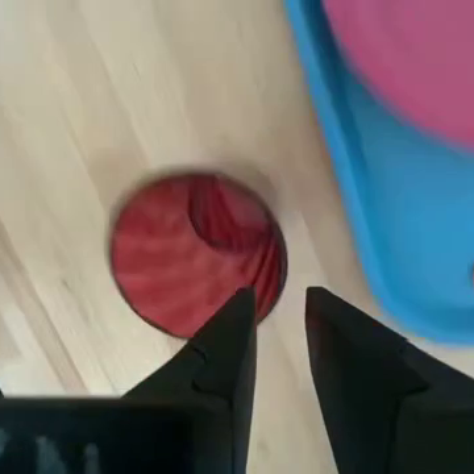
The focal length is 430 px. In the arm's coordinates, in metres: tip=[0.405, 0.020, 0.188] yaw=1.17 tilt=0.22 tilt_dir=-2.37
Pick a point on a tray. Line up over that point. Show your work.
Tray: pixel (429, 221)
Where the gripper would land: (304, 190)
Offset right in the image ≈ 0.082 m
Offset up in the image ≈ -0.017 m
Image right, in the arm's axes = (cos(yaw), sin(yaw)) = (cos(1.17), sin(1.17)) = (0.390, 0.921)
Image up, in the arm's axes = (-sin(yaw), cos(yaw)) = (-0.921, 0.390)
Move = offset right × image right + offset up × image up = 0.082 × (0.390, 0.921) + (-0.017) × (-0.921, 0.390) = (0.048, 0.069) m
New position = tip + move = (0.405, 0.020) + (0.048, 0.069) = (0.453, 0.089) m
Distance to move = √(0.048² + 0.069²) = 0.084 m
Lined up before moving (within 0.02 m)? 0.084 ≥ 0.02, so no
